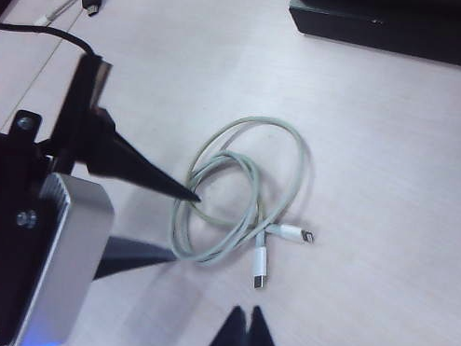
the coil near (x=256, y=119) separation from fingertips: 22.0 centimeters.
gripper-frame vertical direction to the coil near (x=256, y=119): Down.
